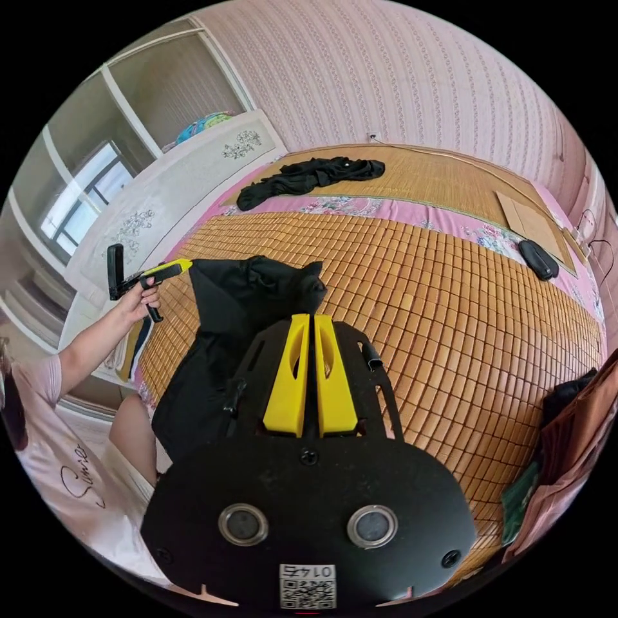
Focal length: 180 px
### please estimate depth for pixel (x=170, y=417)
35.6 cm.

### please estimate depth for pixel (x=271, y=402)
6.5 cm.

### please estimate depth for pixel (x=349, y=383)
7.2 cm.

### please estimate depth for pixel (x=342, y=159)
69.9 cm.

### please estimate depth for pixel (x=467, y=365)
24.0 cm.

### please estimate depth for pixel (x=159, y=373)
45.6 cm.

